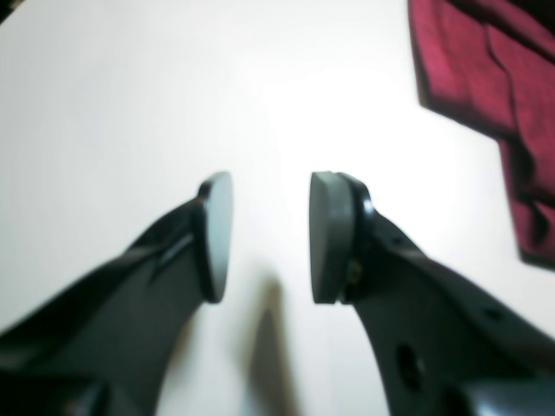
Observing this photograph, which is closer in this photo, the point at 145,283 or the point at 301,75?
the point at 145,283

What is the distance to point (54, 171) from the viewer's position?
0.18 m

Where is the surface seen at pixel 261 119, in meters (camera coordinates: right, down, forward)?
(-0.010, -0.053, 0.189)

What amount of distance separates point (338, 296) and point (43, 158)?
7.49 inches

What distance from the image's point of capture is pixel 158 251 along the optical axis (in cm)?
7.6

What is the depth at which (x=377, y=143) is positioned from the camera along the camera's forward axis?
0.18 m

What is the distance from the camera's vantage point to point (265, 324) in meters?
0.15

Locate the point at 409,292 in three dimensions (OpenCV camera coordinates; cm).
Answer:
(3.0, 1.9, 7.2)

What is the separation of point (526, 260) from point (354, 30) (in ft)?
0.56

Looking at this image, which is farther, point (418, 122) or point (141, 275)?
point (418, 122)

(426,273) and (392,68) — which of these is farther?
(392,68)

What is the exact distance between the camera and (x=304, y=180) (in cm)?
17.4

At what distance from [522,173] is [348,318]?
0.12m

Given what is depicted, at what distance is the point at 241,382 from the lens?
0.14 metres

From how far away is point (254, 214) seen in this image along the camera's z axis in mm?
167

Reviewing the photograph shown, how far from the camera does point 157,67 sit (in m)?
0.21

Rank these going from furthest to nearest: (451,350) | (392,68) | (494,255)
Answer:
(392,68)
(494,255)
(451,350)

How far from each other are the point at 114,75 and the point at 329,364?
0.707 feet

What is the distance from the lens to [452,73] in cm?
19.1

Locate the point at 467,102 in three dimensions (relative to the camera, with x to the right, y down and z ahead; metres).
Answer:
(0.111, -0.062, 0.184)

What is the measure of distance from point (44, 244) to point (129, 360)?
140 mm

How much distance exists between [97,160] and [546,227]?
9.75 inches

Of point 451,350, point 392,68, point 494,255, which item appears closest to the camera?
point 451,350
